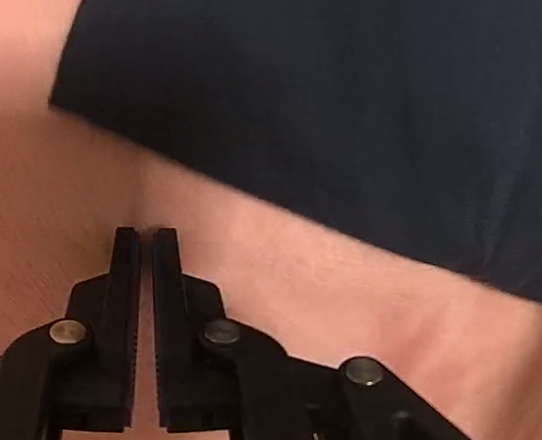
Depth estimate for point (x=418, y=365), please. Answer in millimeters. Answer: 199
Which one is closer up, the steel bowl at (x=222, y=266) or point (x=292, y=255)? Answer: Not in frame.
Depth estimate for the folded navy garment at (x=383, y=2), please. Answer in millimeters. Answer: 136
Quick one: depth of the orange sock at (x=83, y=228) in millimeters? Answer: Not in view.
